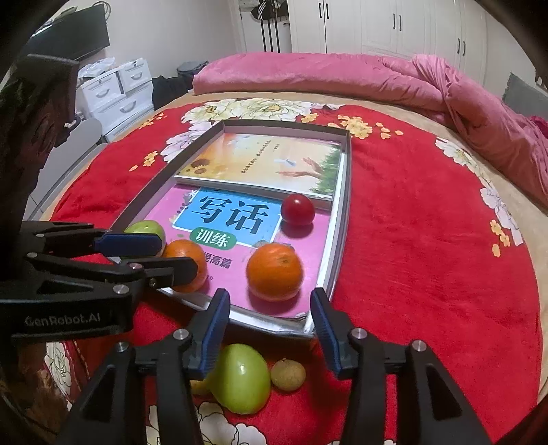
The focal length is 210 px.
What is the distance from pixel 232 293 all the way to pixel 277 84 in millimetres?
661

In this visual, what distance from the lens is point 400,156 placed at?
0.259 meters

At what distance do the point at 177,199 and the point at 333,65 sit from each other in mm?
666

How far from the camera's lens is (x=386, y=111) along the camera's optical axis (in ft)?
1.422

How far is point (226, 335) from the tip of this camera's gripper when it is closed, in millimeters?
53

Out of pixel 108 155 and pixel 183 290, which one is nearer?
pixel 183 290

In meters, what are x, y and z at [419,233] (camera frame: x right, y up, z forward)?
(0.155, 0.006, 0.181)

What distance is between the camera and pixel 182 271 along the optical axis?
12.7 cm

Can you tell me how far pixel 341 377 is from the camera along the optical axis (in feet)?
0.207

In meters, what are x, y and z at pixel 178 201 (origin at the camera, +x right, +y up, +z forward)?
(-0.116, 0.048, 0.241)

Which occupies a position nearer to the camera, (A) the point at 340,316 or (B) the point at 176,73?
(A) the point at 340,316

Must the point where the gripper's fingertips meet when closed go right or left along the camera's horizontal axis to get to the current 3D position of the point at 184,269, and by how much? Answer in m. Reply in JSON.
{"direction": "left", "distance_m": 0.058}

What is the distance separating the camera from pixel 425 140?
0.288 meters

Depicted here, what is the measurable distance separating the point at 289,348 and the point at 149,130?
1.834 ft

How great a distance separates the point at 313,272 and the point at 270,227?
0.062 meters

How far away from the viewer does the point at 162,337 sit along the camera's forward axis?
145 millimetres

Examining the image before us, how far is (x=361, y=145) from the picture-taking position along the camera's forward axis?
0.287m

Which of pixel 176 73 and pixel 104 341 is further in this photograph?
pixel 176 73

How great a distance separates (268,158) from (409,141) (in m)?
0.255

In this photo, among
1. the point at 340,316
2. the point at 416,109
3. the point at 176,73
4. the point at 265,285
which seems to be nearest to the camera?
the point at 340,316

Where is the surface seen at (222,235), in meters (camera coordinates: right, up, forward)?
(-0.048, 0.004, 0.200)

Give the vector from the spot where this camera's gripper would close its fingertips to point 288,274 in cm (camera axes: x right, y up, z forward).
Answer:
(1.0, 1.4, 0.5)

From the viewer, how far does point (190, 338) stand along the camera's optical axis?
7.2 centimetres

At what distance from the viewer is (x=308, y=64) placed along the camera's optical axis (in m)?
0.520

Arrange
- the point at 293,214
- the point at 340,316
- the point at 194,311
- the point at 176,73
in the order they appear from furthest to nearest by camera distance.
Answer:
the point at 176,73
the point at 293,214
the point at 194,311
the point at 340,316

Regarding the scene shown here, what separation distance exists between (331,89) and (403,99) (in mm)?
237

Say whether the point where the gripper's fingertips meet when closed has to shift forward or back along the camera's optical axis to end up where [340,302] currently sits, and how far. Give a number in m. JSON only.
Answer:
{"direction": "forward", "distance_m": 0.021}
